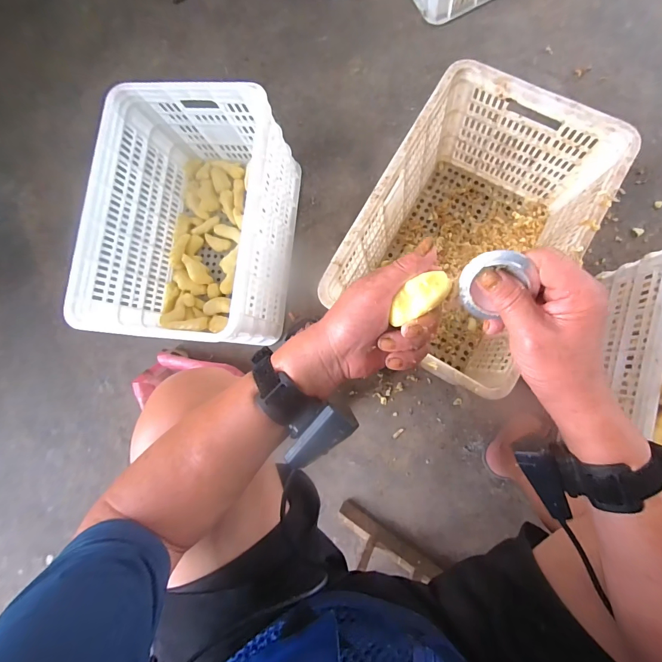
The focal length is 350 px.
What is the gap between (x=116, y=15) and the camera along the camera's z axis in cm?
102.3

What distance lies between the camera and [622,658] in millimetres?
289

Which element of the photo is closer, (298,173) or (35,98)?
(298,173)

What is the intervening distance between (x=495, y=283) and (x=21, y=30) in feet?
4.947

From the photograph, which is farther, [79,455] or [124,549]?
[79,455]

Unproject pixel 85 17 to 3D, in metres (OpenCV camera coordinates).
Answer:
(-0.715, -0.925, 1.023)

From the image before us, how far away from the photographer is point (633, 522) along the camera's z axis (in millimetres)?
248

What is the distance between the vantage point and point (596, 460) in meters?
0.255

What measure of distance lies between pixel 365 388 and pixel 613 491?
2.024ft

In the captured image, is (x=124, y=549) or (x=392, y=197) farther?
(x=392, y=197)

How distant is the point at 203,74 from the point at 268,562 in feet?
3.799

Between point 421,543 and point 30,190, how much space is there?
1.330 meters

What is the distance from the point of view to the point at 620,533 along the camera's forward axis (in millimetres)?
259

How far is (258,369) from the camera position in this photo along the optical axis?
1.081ft

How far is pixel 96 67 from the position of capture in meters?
1.030

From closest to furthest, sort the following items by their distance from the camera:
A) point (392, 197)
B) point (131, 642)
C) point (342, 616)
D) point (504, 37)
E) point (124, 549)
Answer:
point (131, 642)
point (124, 549)
point (342, 616)
point (392, 197)
point (504, 37)

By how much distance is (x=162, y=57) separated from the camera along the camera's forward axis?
3.344ft

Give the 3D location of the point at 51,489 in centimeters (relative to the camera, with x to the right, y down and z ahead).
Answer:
(-65.1, 36.6, 90.3)

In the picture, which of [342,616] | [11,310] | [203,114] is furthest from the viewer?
[11,310]

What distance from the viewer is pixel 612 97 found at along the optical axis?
783 millimetres

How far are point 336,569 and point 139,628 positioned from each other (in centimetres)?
31.1

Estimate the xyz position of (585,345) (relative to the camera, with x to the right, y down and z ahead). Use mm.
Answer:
(189, 10, 246)

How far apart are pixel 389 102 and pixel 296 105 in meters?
0.255
